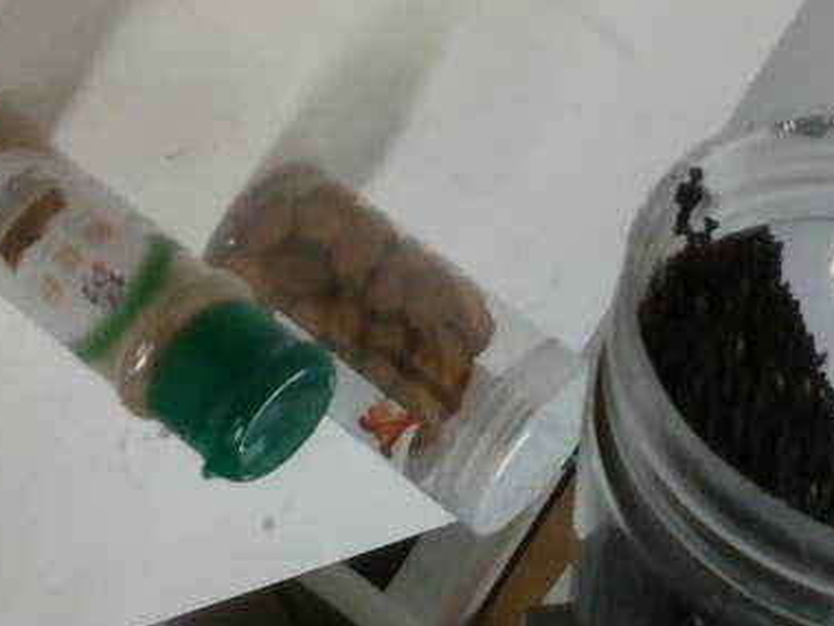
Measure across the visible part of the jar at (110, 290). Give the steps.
Physical span ≈ 3.3 cm
Opposite edges: (64, 346), (159, 231)
Apparent span = √((159 − 64)² + (346 − 231)²) = 149 px
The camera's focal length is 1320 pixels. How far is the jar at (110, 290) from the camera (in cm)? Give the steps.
Distance = focal length × physical span ÷ apparent span = 1320 × 3.3 ÷ 149 = 29.2 cm
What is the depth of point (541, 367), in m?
0.401
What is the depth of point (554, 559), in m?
1.424
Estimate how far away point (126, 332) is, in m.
0.284
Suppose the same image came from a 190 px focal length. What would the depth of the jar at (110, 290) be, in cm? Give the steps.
Distance = focal length × physical span ÷ apparent span = 190 × 3.3 ÷ 149 = 4.2 cm
